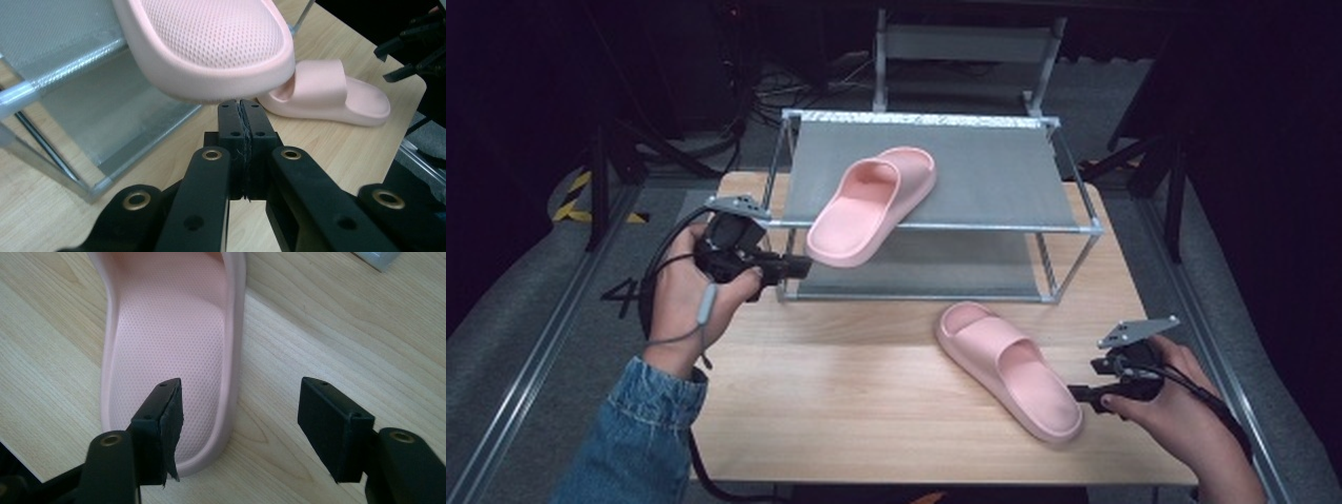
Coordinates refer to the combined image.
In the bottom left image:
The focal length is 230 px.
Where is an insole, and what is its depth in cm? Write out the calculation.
Pixel: (168, 347)
Edge pixels: (102, 365), (240, 365)
Size in pixels = 240 − 102 = 138 px
Actual size ≈ 8.9 cm
Depth = focal length × actual size / size in pixels = 230 × 8.9 / 138 = 14.8 cm
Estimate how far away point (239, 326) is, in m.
0.156
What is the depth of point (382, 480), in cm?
6.2
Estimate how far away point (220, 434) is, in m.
0.138
